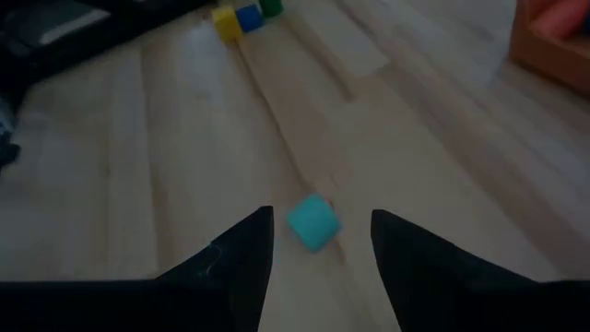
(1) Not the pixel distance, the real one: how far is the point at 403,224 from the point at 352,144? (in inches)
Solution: 7.1 inches
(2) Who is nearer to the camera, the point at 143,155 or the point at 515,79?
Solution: the point at 515,79
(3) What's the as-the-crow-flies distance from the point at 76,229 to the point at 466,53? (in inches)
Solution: 16.5 inches
